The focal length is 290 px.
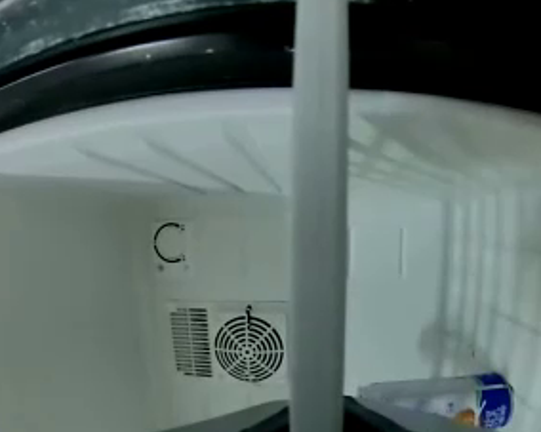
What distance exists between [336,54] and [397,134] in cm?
7.7

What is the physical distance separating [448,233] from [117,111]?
300mm

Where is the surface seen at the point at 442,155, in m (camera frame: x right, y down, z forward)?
(0.092, -0.036, 0.138)

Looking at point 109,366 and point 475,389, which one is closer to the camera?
point 475,389

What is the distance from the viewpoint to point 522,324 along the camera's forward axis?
6.39 inches

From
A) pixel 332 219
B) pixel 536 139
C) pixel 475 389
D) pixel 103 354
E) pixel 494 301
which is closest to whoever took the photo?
pixel 332 219

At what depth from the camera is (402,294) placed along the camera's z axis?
0.913 ft

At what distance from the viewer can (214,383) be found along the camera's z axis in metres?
0.319

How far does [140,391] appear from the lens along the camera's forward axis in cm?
30.9

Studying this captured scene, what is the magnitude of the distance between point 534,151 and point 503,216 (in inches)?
4.36

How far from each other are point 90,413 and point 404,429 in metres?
0.304

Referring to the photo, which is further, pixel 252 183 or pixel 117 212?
pixel 117 212

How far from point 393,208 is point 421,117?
18.3 cm

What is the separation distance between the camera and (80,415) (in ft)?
0.707

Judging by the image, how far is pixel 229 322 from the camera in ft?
1.042

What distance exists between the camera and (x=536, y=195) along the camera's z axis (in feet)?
0.523

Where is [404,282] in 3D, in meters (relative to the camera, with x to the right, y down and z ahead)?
(0.143, 0.070, 0.278)

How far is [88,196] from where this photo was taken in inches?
10.24

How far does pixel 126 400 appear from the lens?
283 mm

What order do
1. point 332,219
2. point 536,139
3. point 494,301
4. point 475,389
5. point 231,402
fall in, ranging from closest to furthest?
point 332,219 < point 536,139 < point 475,389 < point 494,301 < point 231,402

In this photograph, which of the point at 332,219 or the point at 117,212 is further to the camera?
the point at 117,212

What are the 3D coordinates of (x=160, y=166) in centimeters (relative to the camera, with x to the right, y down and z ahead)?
(-6.9, -3.1, 18.1)

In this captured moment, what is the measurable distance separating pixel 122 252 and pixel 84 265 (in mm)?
56
